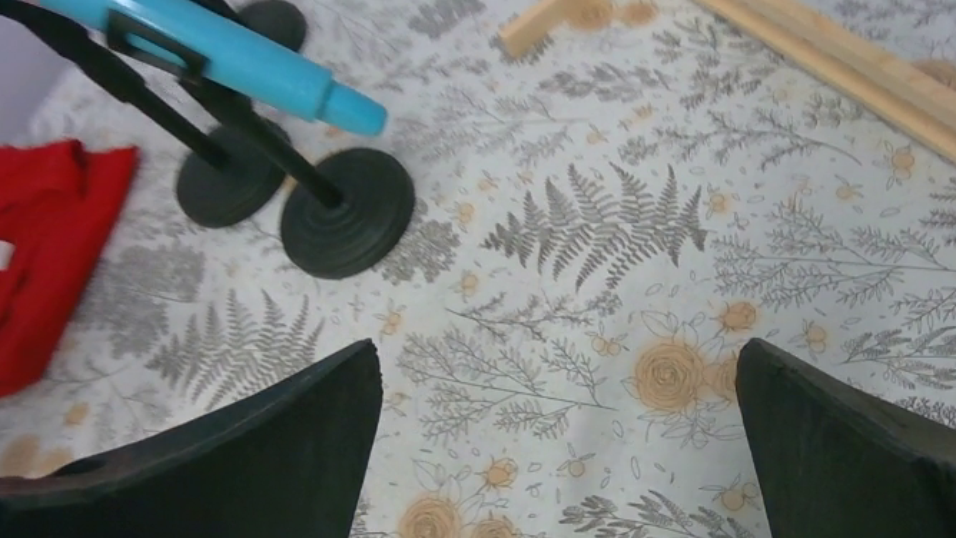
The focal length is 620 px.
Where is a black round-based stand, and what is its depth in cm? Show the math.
Location: (338, 239)
Endpoints: (301, 267), (396, 160)
Size in the image = √((396 - 301)² + (267 - 160)²) = 143 px
Physical size ≈ 10.8 cm
Depth = focal length × physical size / size in the image = 620 × 10.8 / 143 = 46.8 cm
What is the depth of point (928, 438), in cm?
8.6
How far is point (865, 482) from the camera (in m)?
0.086
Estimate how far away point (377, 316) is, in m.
0.444
